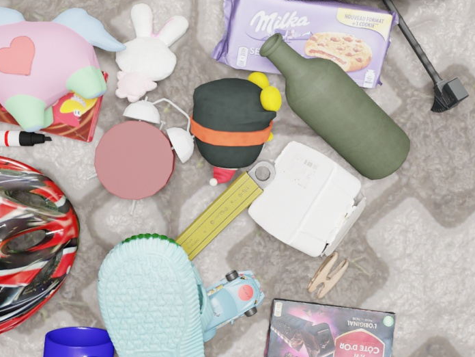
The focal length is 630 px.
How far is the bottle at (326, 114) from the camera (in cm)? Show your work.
Opposite edges: (266, 40), (399, 168)
Physical size: about 20.8 cm
Size in the image = sqrt((399 - 266)^2 + (168 - 40)^2) = 185 px
Distance from the camera = focal length * physical size / size in the image = 630 * 20.8 / 185 = 70.8 cm
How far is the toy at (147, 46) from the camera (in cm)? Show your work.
Opposite edges: (149, 6), (118, 97)
Physical size: about 11.6 cm
Size in the image = sqrt((149 - 118)^2 + (97 - 6)^2) = 96 px
Distance from the camera = focal length * physical size / size in the image = 630 * 11.6 / 96 = 76.1 cm
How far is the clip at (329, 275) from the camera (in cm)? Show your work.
Opposite edges: (346, 258), (317, 298)
Physical size: about 6.0 cm
Size in the image = sqrt((346 - 317)^2 + (298 - 258)^2) = 49 px
Distance from the camera = focal length * physical size / size in the image = 630 * 6.0 / 49 = 77.1 cm
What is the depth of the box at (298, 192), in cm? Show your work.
Opposite edges: (274, 161), (360, 214)
Physical size: about 11.9 cm
Size in the image = sqrt((360 - 274)^2 + (214 - 161)^2) = 101 px
Distance from the camera = focal length * physical size / size in the image = 630 * 11.9 / 101 = 74.2 cm
